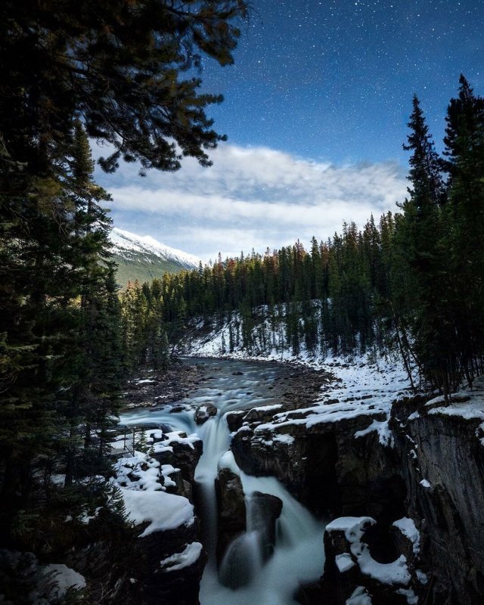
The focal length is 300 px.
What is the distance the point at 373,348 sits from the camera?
49.2 m

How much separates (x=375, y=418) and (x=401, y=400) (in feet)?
6.86

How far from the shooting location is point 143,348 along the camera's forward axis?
6469 cm

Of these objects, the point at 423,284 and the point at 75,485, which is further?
the point at 423,284

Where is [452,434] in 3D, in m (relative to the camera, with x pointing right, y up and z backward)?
(6.55, -4.11, -9.19)

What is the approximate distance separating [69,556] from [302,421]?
43.5ft

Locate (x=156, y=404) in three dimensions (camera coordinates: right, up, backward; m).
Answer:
(-9.37, -11.18, -32.22)

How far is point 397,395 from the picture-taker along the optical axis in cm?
1939

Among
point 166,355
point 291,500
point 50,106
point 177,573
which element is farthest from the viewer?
point 166,355

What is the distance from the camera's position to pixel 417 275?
48.9 feet

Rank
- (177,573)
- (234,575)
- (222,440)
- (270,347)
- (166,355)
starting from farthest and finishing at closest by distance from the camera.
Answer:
(270,347) > (166,355) > (222,440) > (234,575) > (177,573)

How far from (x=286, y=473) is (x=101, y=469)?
1005 centimetres

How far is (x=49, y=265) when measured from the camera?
21.2 ft

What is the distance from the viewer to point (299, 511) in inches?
635

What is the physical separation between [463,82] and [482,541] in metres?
33.5

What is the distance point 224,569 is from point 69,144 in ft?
56.8

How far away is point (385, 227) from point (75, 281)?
7723 centimetres

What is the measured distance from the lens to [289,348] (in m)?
72.6

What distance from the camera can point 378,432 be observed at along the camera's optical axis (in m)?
15.3

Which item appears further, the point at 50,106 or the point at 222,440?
the point at 222,440

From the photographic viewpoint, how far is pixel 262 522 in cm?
1514

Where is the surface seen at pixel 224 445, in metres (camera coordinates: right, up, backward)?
(-1.29, -10.39, -21.41)
